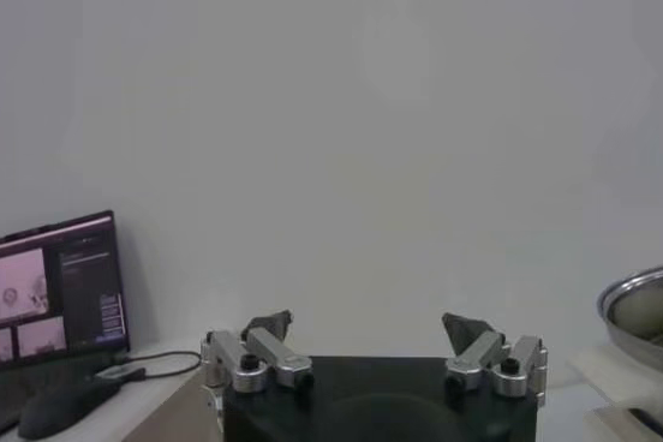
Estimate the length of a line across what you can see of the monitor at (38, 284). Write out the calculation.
Actual span ≈ 22.8 cm
Endpoints: (30, 230), (51, 359)
Apparent span = √((51 − 30)² + (359 − 230)²) = 131 px
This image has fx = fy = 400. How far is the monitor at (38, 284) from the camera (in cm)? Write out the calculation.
Depth = focal length × actual span ÷ apparent span = 400 × 22.8 ÷ 131 = 69.6 cm
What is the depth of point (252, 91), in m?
0.665
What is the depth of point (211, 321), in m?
0.694
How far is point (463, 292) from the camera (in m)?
0.648
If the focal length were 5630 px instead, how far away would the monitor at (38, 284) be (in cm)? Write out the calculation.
Depth = focal length × actual span ÷ apparent span = 5630 × 22.8 ÷ 131 = 979.9 cm
